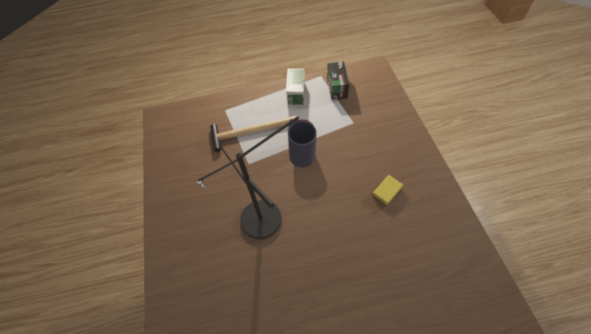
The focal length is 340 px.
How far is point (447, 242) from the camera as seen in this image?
987mm

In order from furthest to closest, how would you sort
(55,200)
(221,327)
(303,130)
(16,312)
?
(55,200) > (16,312) > (221,327) > (303,130)

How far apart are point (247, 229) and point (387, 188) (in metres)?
0.454

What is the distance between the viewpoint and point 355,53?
2.554 meters

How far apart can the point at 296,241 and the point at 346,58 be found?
1882 mm

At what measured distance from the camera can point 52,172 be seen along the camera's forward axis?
6.951ft

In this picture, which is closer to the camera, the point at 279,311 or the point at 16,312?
the point at 279,311

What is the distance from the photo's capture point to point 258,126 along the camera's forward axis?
1.214 meters

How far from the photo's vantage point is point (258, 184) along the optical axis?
3.668 ft

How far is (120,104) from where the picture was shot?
2393 millimetres

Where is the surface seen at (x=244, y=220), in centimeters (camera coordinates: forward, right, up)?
(103.9, -15.6, -16.4)

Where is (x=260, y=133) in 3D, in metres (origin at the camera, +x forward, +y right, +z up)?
(1.227, -0.128, 0.120)

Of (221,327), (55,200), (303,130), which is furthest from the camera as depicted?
(55,200)

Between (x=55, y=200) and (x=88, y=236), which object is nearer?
(x=88, y=236)

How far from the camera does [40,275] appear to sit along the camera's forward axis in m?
1.777

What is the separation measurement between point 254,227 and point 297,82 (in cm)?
56.3

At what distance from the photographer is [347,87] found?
4.088 feet

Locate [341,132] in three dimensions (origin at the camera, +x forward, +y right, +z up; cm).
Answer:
(121.4, 16.4, 12.4)

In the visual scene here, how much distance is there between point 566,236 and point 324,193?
4.917ft

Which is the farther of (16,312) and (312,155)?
(16,312)

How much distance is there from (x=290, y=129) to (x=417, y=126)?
0.619 meters

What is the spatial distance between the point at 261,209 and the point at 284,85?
549 millimetres

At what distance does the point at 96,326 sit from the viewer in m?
1.633
